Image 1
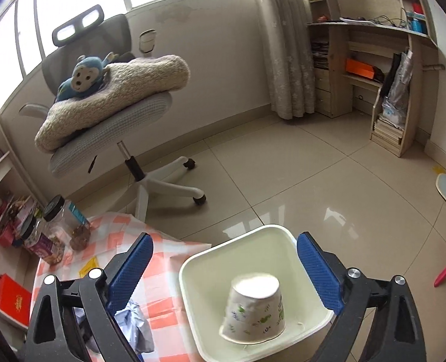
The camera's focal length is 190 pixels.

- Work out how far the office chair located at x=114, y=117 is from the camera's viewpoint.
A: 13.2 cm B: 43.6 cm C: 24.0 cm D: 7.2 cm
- B: 43.6 cm
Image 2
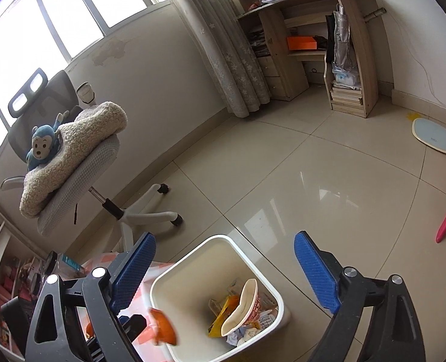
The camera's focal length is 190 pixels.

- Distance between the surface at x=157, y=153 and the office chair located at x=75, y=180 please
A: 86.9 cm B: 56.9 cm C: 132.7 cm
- A: 86.9 cm
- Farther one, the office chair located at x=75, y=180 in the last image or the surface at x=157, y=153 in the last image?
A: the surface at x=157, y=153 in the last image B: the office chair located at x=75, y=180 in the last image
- A: the surface at x=157, y=153 in the last image
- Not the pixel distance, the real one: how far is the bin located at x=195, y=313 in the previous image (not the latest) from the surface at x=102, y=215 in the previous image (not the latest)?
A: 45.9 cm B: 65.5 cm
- A: 45.9 cm
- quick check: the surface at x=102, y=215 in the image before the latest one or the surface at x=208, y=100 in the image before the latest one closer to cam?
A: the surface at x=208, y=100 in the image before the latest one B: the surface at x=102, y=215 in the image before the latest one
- B: the surface at x=102, y=215 in the image before the latest one
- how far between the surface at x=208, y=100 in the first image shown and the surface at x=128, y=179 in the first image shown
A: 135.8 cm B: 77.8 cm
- B: 77.8 cm
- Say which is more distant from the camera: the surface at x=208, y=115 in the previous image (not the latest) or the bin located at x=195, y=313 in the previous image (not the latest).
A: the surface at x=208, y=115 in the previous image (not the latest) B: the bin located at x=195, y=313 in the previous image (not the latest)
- A: the surface at x=208, y=115 in the previous image (not the latest)
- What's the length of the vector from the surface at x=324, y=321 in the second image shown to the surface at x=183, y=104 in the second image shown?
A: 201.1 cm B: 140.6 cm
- B: 140.6 cm
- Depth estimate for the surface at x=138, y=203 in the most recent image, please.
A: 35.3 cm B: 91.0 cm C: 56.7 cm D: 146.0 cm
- B: 91.0 cm
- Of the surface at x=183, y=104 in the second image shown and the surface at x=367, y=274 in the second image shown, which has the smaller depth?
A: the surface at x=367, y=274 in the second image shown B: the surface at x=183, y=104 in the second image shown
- A: the surface at x=367, y=274 in the second image shown
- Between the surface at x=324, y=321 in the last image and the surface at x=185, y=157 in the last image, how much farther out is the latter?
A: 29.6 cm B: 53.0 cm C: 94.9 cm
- C: 94.9 cm
